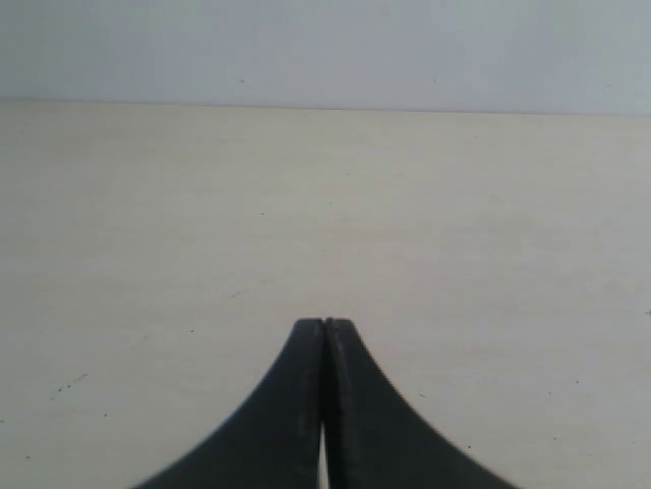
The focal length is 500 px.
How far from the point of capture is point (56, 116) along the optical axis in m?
0.595

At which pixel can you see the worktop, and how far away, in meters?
[478, 225], 0.469 meters

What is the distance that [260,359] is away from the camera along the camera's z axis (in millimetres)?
328

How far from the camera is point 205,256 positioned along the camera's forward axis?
0.407 metres

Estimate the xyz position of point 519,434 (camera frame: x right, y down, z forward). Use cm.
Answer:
(11.5, 12.5, 29.8)

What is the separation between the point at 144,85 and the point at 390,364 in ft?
1.574

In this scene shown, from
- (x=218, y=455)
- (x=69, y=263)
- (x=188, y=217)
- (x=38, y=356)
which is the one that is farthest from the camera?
(x=188, y=217)

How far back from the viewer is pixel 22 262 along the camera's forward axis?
1.273 ft

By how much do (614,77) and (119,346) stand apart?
2.269 feet

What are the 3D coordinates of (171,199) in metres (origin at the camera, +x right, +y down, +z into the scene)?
(-0.142, -0.021, 0.470)

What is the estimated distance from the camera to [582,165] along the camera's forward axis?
0.583 metres

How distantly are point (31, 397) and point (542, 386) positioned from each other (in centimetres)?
31.4

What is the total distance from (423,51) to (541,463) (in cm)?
49.7

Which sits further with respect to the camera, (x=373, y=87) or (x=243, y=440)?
(x=373, y=87)

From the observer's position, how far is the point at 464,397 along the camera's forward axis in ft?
1.036

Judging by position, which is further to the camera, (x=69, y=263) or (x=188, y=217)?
(x=188, y=217)

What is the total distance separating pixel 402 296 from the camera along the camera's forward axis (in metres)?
0.385

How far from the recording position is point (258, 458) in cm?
6.4
